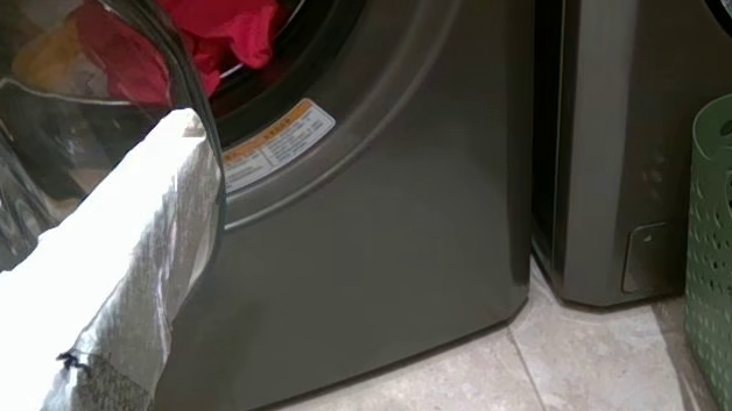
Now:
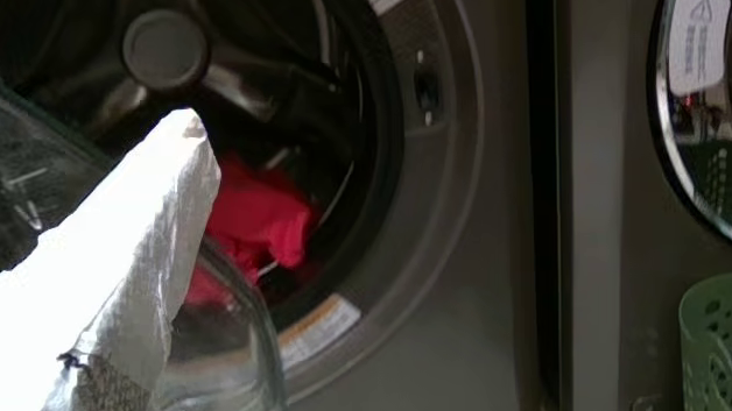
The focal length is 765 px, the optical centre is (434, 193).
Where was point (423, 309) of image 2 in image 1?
[406, 117]
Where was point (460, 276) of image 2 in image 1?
[449, 81]
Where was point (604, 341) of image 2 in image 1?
[606, 163]
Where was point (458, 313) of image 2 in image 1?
[446, 125]
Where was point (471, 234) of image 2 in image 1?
[463, 31]
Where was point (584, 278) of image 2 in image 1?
[588, 91]
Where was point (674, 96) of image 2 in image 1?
out of view
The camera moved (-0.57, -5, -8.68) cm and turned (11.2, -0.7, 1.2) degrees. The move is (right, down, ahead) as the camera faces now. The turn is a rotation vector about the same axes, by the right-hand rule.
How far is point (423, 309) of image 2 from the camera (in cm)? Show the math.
In image 1: (406, 117)
Lens distortion: small
With the camera's turn undone = (406, 117) rotated by (-11.2, 0.7, -1.2) degrees = (415, 268)
Shift in y = 268 - 309 = -41 px
Pixels from centre = 268 - 193 = 75 px
Depth = (focal length · move down - pixels from centre · move ahead) / shift = (765 · (-5) - 75 · (-8.68)) / (-41) = (-3825 - (-651)) / (-41) = -3174 / (-41) = 77.4 cm
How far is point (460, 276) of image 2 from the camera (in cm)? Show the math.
In image 1: (449, 81)
Lens distortion: small
With the camera's turn undone = (449, 81) rotated by (-11.2, 0.7, -1.2) degrees = (457, 231)
Shift in y = 231 - 276 = -45 px
Pixels from centre = 231 - 193 = 38 px
Depth = (focal length · move down - pixels from centre · move ahead) / shift = (765 · (-5) - 38 · (-8.68)) / (-45) = (-3825 - (-329.84)) / (-45) = -3495.16 / (-45) = 77.7 cm
